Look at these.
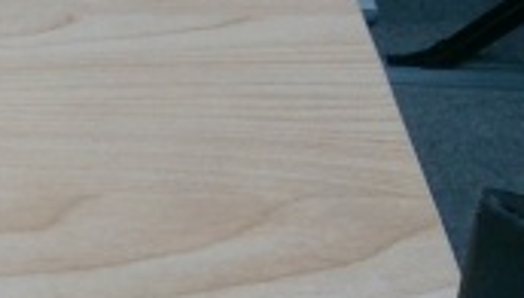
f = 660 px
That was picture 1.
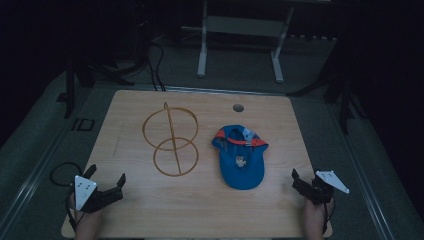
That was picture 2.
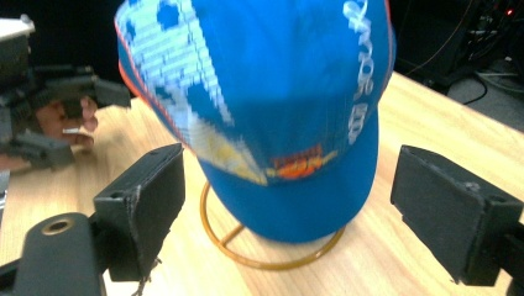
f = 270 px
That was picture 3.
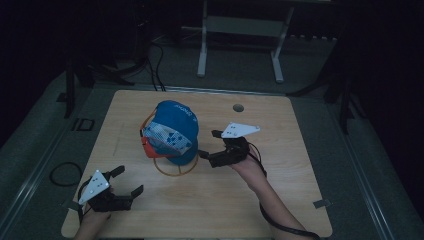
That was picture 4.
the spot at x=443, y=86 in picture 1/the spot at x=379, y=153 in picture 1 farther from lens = the spot at x=443, y=86 in picture 1
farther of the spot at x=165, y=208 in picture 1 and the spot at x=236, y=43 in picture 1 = the spot at x=236, y=43 in picture 1
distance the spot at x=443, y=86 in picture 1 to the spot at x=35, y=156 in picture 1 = 1209mm
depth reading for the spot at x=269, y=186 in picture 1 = 183mm
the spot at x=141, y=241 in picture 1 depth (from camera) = 163mm
